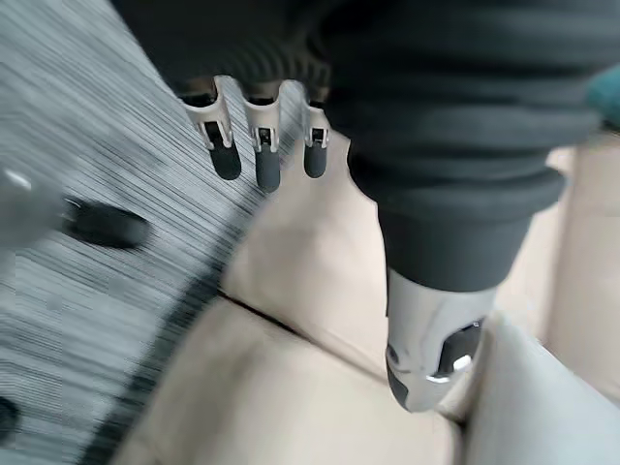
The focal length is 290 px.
> From where this photo was taken, how far away is the spot at (487, 390), in cm? Round it. Leave out the unit.
41
> How far from the camera would you say the spot at (94, 394) is, in cm? Round it. Leave out the unit.
48
> How much farther away does the spot at (177, 198) sit than the spot at (426, 368), in cm? Round it. Leave out the unit.
47
> Looking at this photo, is the spot at (409, 278) or the spot at (40, 294) farther from where the picture was taken?
spot at (40, 294)
> Checking: how far is the spot at (177, 198) from the spot at (426, 368), in cm? Round it. Leave out the unit.
57
> If I'm looking through this camera, how far away is the spot at (90, 411), in cm? Round it. Leave out the unit.
48
> The spot at (40, 294) from the spot at (90, 411), distance, in cm? Round it. Leave out the unit.
21
